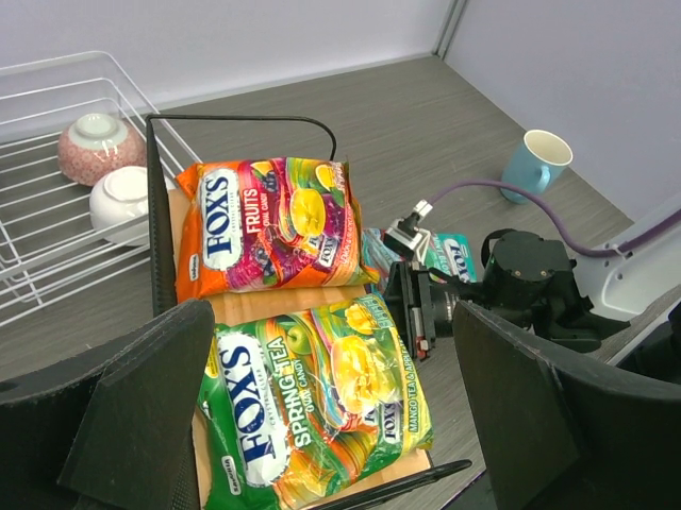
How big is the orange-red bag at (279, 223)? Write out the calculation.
Actual size: about 14.8 cm
Opposite edges: (183, 233), (358, 216)
Apparent size = sqrt((358 - 183)^2 + (233 - 216)^2) = 176 px
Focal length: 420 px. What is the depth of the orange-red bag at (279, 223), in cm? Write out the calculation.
Depth = focal length * actual size / apparent size = 420 * 14.8 / 176 = 35.3 cm
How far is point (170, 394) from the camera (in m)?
0.11
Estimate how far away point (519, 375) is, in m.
0.10
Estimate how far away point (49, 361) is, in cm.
42.5
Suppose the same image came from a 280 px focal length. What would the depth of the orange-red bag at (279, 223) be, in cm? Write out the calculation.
Depth = focal length * actual size / apparent size = 280 * 14.8 / 176 = 23.5 cm
